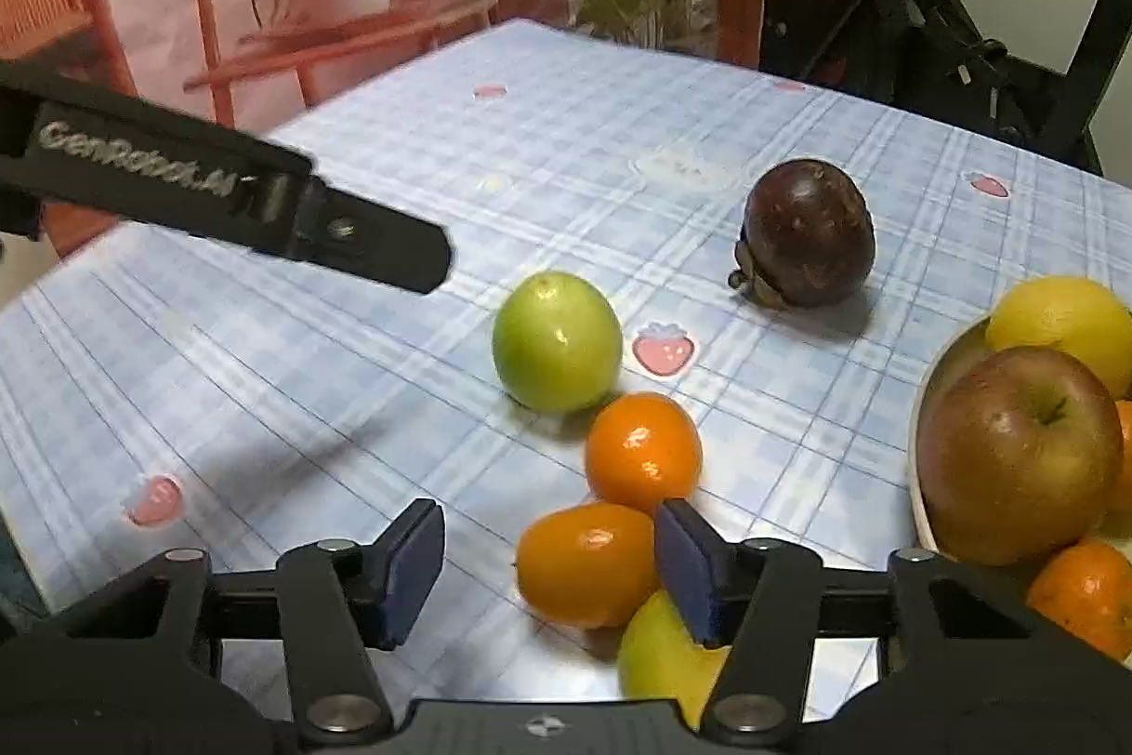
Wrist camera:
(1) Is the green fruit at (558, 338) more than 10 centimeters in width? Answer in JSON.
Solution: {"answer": false}
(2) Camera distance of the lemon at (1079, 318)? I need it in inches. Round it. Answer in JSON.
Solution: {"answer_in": 7}
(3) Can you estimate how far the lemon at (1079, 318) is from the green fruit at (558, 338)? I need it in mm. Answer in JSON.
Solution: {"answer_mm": 179}
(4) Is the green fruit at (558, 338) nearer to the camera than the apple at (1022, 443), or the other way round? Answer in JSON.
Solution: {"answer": "apple"}
